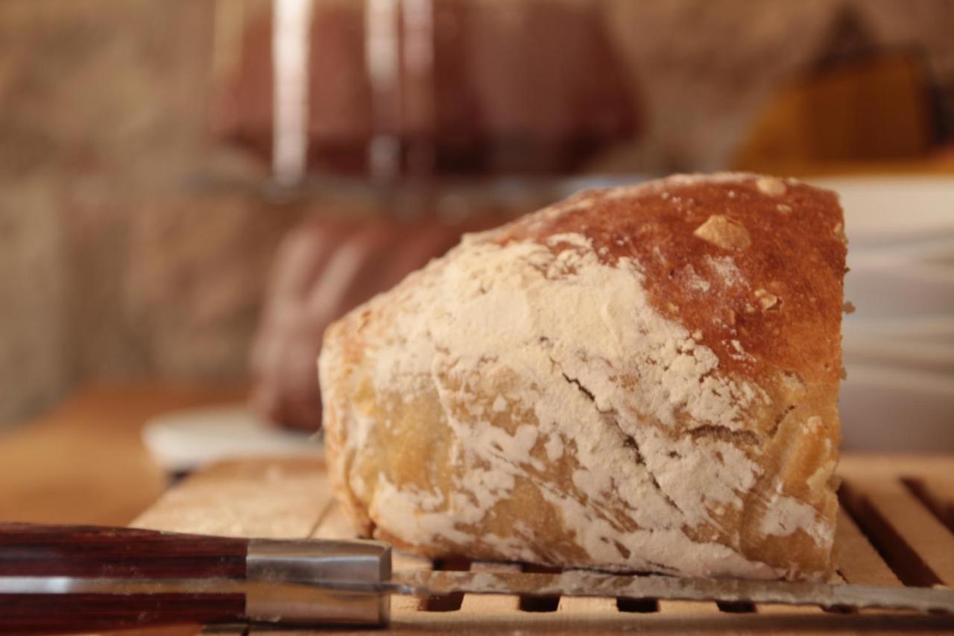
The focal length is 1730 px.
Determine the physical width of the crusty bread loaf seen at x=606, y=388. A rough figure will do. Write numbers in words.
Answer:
One hundred forty-nine millimetres.
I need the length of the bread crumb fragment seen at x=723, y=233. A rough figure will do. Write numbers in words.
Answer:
Sixteen millimetres.
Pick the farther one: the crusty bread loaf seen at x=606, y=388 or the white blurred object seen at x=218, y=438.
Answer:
The white blurred object.
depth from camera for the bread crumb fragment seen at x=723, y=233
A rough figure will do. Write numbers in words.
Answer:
Five hundred three millimetres.
